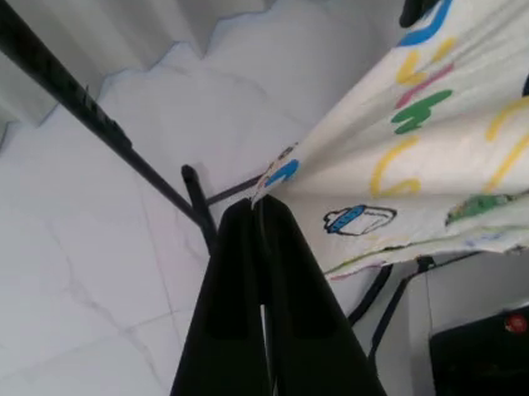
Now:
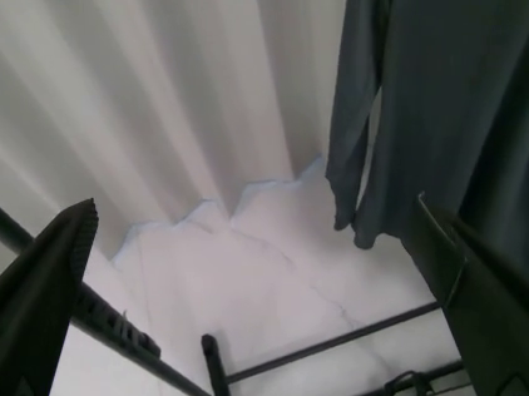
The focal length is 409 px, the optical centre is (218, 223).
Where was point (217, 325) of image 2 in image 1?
[195, 158]
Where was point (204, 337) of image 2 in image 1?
[184, 168]
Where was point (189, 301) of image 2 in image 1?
[169, 140]
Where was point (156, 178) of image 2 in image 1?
[121, 14]
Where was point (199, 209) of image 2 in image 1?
[172, 52]
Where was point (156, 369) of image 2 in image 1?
[127, 154]
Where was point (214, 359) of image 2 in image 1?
[194, 185]
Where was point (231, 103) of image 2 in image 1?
out of view
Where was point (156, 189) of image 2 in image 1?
[123, 28]
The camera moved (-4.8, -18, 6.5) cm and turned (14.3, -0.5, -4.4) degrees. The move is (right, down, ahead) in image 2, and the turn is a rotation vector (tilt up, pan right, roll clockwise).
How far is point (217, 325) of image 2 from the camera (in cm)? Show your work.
Match in image 1: (195, 158)
Lens distortion: small
With the camera's turn undone = (195, 158) rotated by (-14.3, 0.5, 4.4) degrees = (200, 259)
Disparity in y = 259 - 325 = -66 px
Pixels from centre = 259 - 223 = 36 px
Depth = (focal length · move down - pixels from centre · move ahead) / disparity = (409 · (-18) - 36 · 6.5) / (-66) = (-7362 - 234) / (-66) = -7596 / (-66) = 115.1 cm
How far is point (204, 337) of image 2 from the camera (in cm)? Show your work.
Match in image 1: (184, 168)
Lens distortion: small
With the camera's turn undone = (184, 168) rotated by (-14.3, 0.5, 4.4) degrees = (188, 268)
Disparity in y = 268 - 337 = -69 px
Pixels from centre = 268 - 223 = 45 px
Depth = (focal length · move down - pixels from centre · move ahead) / disparity = (409 · (-18) - 45 · 6.5) / (-69) = (-7362 - 292.5) / (-69) = -7654.5 / (-69) = 110.9 cm
